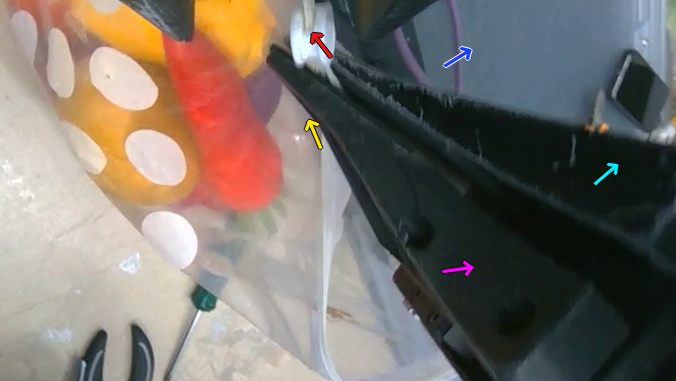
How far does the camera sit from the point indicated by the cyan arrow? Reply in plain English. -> Relative to the camera, the point indicated by the cyan arrow sits at a depth of 11.0 centimetres.
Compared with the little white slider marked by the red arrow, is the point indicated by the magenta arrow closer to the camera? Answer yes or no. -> yes
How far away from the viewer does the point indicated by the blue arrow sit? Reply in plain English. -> The distance between the camera and the point indicated by the blue arrow comes out to 56.6 centimetres.
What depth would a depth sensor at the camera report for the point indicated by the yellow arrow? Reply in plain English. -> The depth at the point indicated by the yellow arrow is 16.8 centimetres.
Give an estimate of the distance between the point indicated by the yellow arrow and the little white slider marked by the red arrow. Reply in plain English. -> Going straight from the point indicated by the yellow arrow to the little white slider marked by the red arrow covers 2.7 centimetres.
